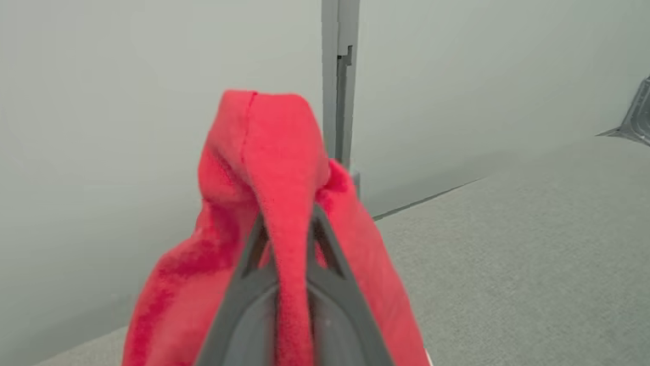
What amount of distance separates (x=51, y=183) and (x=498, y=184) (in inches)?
23.36

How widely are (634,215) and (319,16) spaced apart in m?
0.50

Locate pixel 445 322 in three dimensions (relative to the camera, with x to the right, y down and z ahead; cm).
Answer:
(12.4, 14.5, 44.0)

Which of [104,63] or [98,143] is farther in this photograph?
[98,143]

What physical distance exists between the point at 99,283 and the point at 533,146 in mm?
798

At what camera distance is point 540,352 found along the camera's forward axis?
413 mm

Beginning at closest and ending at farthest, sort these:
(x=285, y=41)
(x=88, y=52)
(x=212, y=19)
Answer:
1. (x=88, y=52)
2. (x=212, y=19)
3. (x=285, y=41)

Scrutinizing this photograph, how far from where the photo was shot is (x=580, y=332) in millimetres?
434

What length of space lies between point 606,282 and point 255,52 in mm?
474

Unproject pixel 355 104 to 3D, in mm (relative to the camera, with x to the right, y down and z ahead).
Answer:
(40, -107, 577)

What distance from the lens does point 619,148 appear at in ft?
2.39

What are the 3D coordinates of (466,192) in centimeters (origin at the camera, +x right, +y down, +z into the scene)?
(20.7, 1.4, 62.8)

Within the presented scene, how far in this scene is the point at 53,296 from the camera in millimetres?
503

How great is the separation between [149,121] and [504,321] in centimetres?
43.1

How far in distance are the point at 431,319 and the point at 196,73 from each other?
358 millimetres

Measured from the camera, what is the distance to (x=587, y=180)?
65.1cm

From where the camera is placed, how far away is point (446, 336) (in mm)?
425

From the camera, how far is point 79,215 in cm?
45.9

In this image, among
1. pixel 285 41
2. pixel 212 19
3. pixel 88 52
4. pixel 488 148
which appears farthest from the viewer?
pixel 488 148

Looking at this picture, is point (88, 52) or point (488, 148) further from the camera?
point (488, 148)

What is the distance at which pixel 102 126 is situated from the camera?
16.37 inches

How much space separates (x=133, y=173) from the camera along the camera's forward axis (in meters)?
0.46
